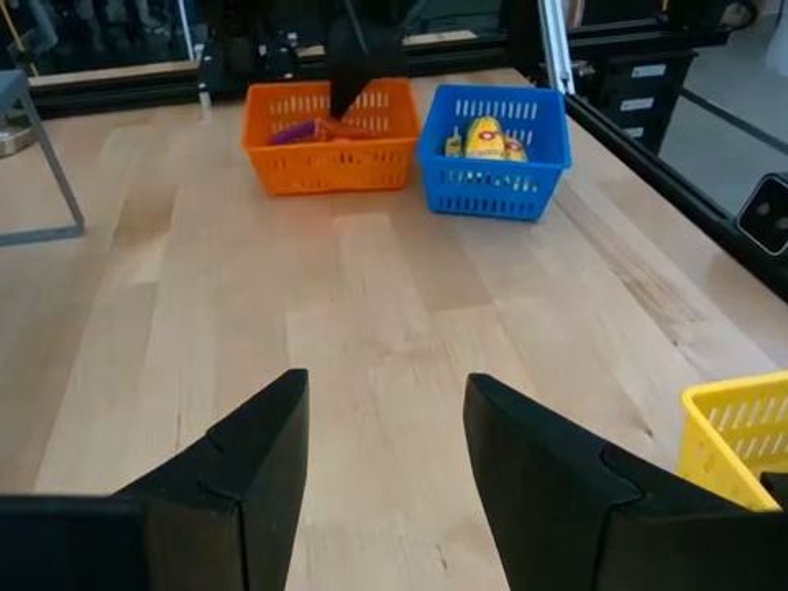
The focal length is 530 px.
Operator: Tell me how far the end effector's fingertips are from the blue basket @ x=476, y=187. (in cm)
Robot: Something like 33.4 centimeters.
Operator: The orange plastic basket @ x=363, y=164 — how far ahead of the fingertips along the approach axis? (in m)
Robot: 0.372 meters forward.
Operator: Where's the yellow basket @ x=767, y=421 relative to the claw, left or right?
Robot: The yellow basket @ x=767, y=421? right.
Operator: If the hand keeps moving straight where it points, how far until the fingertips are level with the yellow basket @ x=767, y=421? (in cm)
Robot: Looks like 11.4 centimeters.
